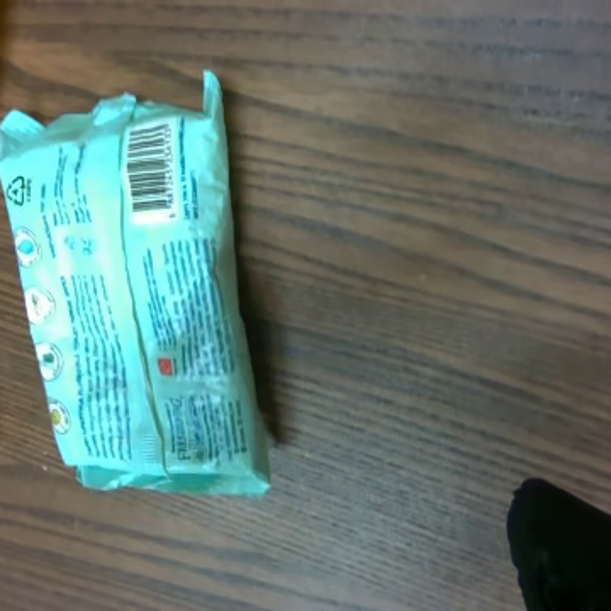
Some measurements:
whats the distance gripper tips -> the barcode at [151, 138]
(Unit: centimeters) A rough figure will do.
Around 10 centimeters.
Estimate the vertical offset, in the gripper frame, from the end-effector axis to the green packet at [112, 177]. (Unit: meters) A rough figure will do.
Up 0.04 meters.
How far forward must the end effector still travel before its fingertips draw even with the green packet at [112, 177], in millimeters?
Around 86 millimeters.
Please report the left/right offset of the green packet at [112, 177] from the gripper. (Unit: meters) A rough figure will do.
Left 0.04 meters.
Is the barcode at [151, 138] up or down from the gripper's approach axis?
Up.
